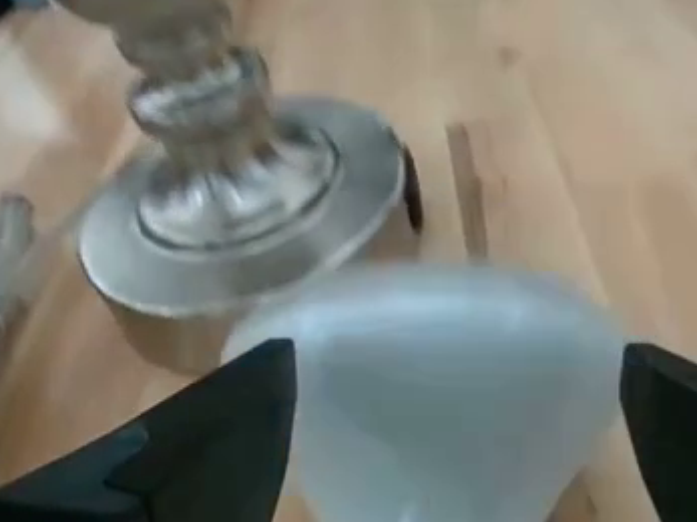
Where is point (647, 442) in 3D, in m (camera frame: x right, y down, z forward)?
(0.044, 0.027, 0.093)

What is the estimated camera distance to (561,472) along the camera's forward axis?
0.16 metres

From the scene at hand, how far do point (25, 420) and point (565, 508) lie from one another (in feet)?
0.57

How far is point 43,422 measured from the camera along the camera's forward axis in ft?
0.73

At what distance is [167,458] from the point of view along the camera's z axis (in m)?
0.07

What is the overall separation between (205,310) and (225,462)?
0.13 metres

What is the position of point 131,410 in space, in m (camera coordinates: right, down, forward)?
(-0.069, 0.048, 0.215)

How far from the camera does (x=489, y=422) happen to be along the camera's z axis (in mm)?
163

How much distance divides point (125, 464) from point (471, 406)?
0.11 meters

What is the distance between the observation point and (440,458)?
16.1 cm

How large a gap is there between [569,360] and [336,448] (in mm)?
64

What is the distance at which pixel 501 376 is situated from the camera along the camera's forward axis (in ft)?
0.54

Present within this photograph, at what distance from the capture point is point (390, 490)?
161 mm

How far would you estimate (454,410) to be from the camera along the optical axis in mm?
164

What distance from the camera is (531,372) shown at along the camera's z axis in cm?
16.4

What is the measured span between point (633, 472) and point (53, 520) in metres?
0.16

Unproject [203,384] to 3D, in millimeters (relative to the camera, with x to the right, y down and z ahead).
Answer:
(-19, 16, 86)
